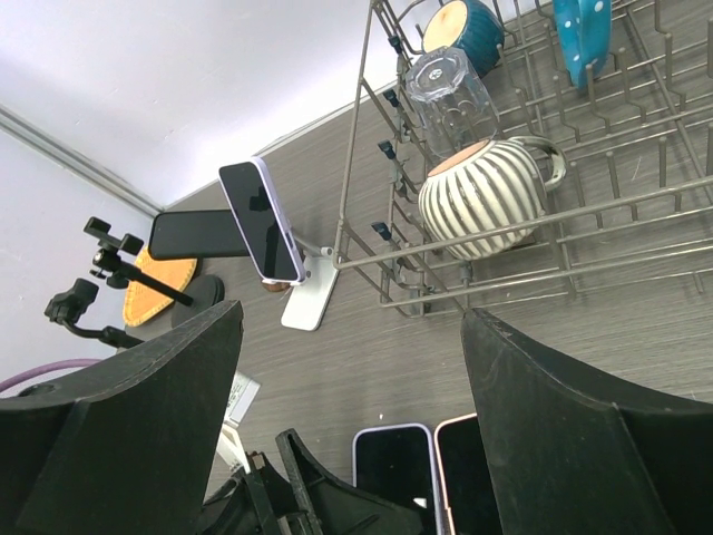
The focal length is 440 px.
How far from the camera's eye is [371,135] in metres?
0.660

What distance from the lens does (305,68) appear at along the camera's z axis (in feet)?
2.333

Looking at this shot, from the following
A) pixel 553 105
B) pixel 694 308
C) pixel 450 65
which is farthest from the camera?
pixel 553 105

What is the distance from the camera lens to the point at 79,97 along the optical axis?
0.780m

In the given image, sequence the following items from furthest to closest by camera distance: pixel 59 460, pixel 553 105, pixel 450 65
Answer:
1. pixel 553 105
2. pixel 450 65
3. pixel 59 460

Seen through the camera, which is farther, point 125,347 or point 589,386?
point 125,347

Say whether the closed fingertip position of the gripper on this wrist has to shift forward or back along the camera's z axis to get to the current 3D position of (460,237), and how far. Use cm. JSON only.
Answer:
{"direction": "forward", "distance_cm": 13.7}

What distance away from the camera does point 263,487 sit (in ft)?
0.958

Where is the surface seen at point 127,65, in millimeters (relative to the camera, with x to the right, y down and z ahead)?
(-385, -337, 721)

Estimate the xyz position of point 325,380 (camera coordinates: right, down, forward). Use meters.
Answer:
(-0.037, 0.129, 0.494)

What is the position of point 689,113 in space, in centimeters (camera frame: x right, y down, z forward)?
(29.4, -13.7, 38.4)

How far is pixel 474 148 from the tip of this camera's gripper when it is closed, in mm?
250

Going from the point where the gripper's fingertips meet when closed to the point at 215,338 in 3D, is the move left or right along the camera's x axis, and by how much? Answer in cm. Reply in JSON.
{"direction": "left", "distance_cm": 3.8}

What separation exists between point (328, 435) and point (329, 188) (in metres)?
0.358

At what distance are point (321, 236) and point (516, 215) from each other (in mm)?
334

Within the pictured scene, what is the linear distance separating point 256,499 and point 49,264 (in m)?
0.751

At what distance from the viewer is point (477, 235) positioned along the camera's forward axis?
0.304 meters

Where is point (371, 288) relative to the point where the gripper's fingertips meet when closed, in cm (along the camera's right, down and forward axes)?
(1.9, 0.7, 36.9)

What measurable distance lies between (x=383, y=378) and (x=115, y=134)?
2.445 feet

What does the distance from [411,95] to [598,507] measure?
16.85 inches

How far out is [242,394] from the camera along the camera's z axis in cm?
33.2

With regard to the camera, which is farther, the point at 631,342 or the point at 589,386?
the point at 631,342

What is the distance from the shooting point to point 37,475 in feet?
0.192

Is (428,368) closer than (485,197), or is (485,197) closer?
(485,197)

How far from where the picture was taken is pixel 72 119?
2.697 ft

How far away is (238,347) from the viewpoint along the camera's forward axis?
149 millimetres

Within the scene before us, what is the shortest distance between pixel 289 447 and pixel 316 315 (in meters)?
0.261
